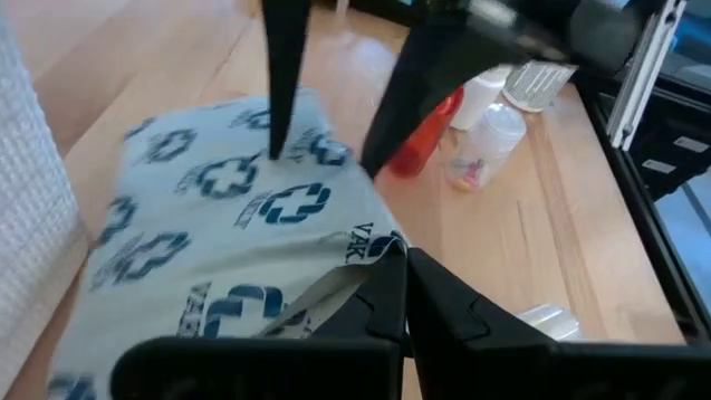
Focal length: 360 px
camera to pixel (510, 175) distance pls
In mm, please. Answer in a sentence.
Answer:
Along the camera's viewing axis, pixel (510, 175) is 315 mm out.
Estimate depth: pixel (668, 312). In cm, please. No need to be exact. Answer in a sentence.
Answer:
The estimated depth of pixel (668, 312) from the camera is 27 cm.
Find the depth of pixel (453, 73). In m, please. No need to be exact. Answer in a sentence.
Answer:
In this image, the depth of pixel (453, 73) is roughly 0.15 m.
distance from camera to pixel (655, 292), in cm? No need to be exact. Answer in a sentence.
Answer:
The range from the camera to pixel (655, 292) is 28 cm.
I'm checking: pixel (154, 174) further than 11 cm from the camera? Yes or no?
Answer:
yes
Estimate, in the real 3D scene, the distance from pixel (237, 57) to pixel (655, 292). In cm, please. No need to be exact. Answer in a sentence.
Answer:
The real-world distance between pixel (237, 57) and pixel (655, 292) is approximately 39 cm.
